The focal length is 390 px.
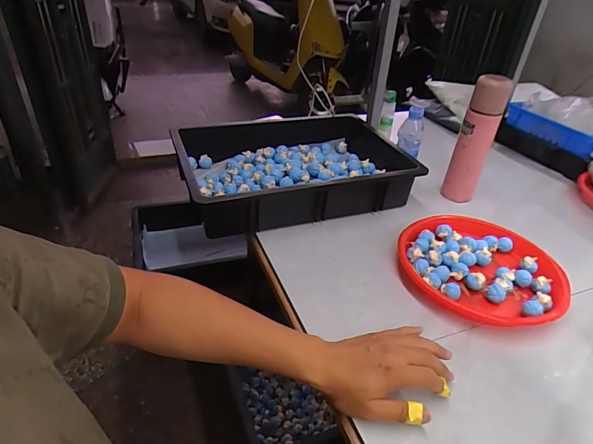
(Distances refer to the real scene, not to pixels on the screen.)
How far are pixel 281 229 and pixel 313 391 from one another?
58.8cm

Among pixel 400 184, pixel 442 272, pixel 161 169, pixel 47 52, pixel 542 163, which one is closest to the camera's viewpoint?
pixel 442 272

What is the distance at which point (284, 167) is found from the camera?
2.627ft

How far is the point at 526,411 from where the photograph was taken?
464 mm

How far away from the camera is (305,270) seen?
2.064ft

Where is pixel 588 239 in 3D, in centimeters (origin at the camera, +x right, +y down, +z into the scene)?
(56.2, 3.3, 76.0)

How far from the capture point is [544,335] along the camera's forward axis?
0.559 meters

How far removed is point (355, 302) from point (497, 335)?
0.201 m

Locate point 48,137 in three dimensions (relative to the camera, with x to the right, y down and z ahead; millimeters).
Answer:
(-1000, -340, 1592)

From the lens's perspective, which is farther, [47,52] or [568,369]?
[47,52]

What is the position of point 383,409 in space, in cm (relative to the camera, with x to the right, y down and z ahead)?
(9.4, 20.2, 42.6)

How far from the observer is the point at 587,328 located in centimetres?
57.5

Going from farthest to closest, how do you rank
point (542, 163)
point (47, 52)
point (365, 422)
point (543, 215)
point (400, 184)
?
point (47, 52)
point (542, 163)
point (543, 215)
point (400, 184)
point (365, 422)

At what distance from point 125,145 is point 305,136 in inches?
77.50

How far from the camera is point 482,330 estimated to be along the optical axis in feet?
1.840

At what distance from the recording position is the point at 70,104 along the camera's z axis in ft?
5.368

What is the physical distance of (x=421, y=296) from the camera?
1.965 ft

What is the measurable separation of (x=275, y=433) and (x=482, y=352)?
637 millimetres

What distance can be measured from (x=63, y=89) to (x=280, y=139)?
118.2 centimetres

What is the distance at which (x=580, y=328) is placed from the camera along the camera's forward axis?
0.574 meters

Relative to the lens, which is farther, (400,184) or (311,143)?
(311,143)

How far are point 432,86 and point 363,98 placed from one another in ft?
1.542
